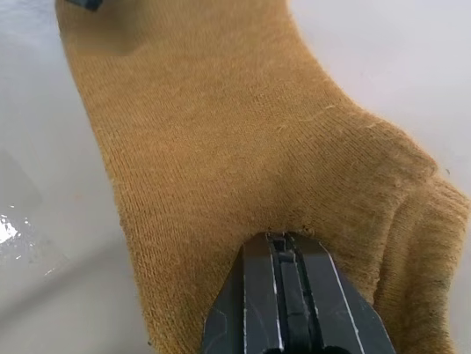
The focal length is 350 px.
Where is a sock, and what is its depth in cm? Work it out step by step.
Pixel: (231, 141)
Edge pixels: (118, 206), (469, 206)
Size in the image = 469 − 118 = 351 px
Physical size ≈ 9.8 cm
Distance = focal length × physical size / size in the image = 350 × 9.8 / 351 = 9.8 cm
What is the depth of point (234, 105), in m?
0.113
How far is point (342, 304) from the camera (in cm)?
6.4
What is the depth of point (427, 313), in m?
0.079
